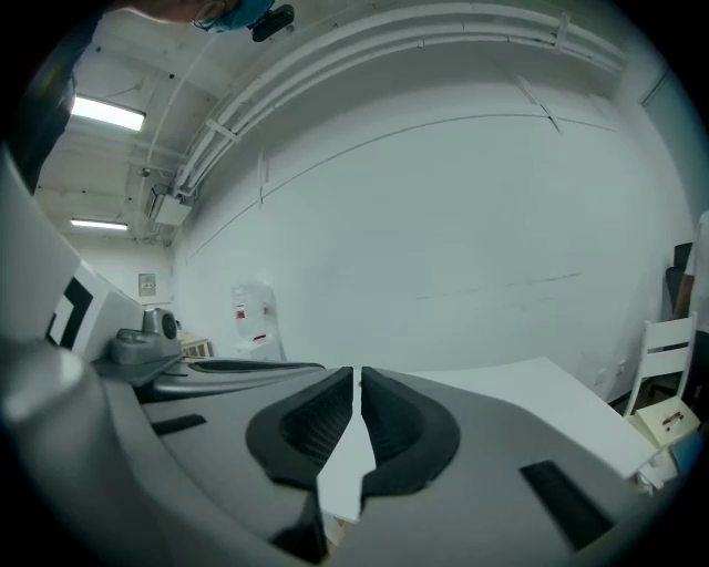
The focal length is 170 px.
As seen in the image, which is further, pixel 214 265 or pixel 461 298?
pixel 214 265

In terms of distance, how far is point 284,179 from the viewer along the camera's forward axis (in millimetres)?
1261

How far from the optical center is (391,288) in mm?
917

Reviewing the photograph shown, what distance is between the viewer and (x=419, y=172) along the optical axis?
0.83 m

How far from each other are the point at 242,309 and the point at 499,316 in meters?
1.66

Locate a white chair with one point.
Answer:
(667, 371)

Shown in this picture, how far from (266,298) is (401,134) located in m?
1.58

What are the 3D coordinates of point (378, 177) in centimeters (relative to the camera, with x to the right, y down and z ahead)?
(13.1, -65.8, 92.9)

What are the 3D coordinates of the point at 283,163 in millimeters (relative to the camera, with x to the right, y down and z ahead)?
(-697, -1138, 1300)

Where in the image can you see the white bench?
[532, 389]

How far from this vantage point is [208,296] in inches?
75.39

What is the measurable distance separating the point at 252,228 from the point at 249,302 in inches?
30.32

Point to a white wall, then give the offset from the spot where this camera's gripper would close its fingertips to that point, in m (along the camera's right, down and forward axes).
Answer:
[443,212], offset (0.467, -0.436, 0.686)

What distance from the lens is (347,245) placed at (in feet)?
3.36

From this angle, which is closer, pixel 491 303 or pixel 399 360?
pixel 491 303

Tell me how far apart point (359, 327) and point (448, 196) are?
90.5 centimetres

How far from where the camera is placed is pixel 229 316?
1651 mm

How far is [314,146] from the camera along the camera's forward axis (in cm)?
114.4

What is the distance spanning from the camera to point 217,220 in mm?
1805

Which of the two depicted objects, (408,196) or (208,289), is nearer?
(408,196)
